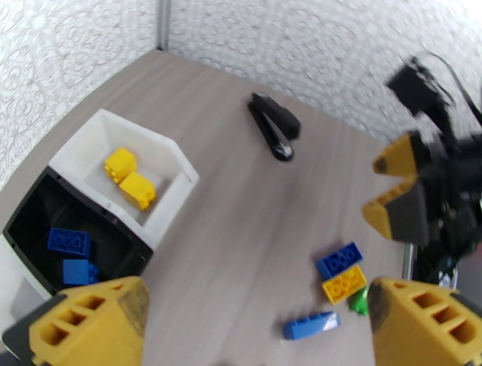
[request] Looking from the camera, where would a wedge on the yellow cube brick near (138,191) stop it from drifting sideways into the yellow lego near (342,286), left or right?
[reply] right
[request] Sliding the yellow cube brick near (138,191) toward the blue lego near (322,322)? Push it right or left, as the camera sees it?
[reply] right
[request] Using clock directions with 12 straight ahead, is the yellow lego near (342,286) nearer 9 o'clock or 3 o'clock for someone in front of the camera facing it?
[reply] 9 o'clock
[request] If a printer prints this photo starting from its bottom edge, which of the yellow cube brick near (138,191) or the yellow lego near (342,286) gets printed first?
[reply] the yellow lego
